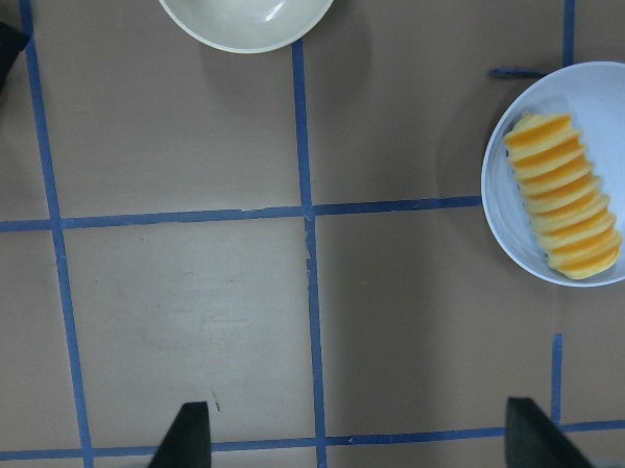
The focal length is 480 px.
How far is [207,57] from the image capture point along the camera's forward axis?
1.440 feet

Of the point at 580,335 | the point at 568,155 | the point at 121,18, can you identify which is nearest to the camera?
the point at 568,155

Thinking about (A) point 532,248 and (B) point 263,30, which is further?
(A) point 532,248

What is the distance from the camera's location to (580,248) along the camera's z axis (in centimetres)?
42.1

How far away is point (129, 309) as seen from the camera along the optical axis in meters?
0.48

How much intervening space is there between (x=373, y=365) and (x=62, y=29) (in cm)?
42.8

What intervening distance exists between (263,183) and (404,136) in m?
0.14

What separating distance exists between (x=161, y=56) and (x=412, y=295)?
12.74 inches

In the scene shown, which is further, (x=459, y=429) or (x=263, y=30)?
(x=459, y=429)

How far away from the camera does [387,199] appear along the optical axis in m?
0.46

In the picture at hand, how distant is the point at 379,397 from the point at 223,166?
0.28 metres

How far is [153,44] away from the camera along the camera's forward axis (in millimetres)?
437

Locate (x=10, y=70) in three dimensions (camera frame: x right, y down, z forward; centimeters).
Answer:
(-27.4, -14.9, 44.1)

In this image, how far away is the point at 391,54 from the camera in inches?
17.23

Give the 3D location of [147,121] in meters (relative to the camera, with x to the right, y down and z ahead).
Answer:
(-0.152, -0.104, 0.448)

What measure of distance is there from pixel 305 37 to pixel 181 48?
0.368 ft

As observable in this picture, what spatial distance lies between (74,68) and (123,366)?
0.29 m

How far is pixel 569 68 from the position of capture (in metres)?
0.41

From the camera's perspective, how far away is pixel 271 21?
419mm

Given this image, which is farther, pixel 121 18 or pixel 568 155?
pixel 121 18

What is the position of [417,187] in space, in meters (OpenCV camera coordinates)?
(0.100, -0.044, 0.457)

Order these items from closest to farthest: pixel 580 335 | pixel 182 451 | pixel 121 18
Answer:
pixel 182 451 → pixel 121 18 → pixel 580 335

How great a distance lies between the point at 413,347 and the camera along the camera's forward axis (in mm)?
481
